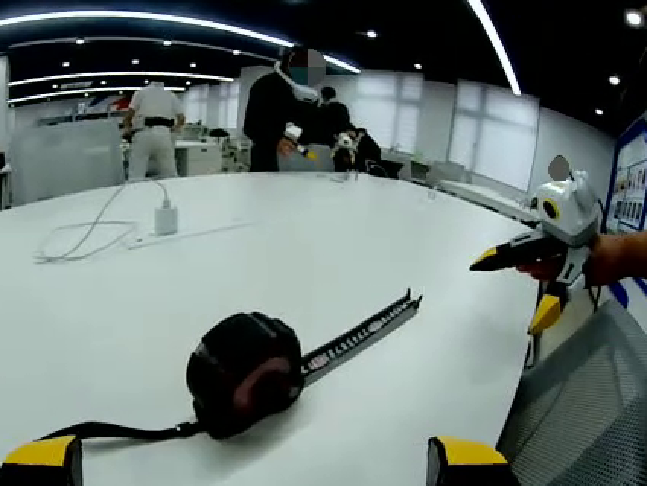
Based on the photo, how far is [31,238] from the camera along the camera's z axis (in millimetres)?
463

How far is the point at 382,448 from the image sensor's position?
0.216m

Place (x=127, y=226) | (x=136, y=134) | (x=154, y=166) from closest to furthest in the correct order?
1. (x=127, y=226)
2. (x=136, y=134)
3. (x=154, y=166)

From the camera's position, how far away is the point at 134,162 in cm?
257.5

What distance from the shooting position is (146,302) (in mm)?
343

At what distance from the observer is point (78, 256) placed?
420 mm

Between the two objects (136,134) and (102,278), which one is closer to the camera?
(102,278)

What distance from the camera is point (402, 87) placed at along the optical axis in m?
5.623

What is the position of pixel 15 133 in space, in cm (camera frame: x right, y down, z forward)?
(-99.7, -44.5, 67.4)

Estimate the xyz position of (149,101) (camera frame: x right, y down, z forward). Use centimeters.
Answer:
(-148.3, -136.2, 243.1)

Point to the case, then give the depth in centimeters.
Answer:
(245, 372), 18.2 centimeters

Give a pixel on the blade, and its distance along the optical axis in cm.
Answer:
(364, 332), 34.7 cm

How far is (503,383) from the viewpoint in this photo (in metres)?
0.313

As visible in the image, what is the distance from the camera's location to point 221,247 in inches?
21.16

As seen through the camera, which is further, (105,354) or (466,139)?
(466,139)

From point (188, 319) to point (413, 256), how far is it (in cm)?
47.6

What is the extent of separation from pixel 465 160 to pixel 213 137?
4.328 m

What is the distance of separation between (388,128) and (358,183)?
16.370 ft

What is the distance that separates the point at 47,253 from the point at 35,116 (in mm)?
6731
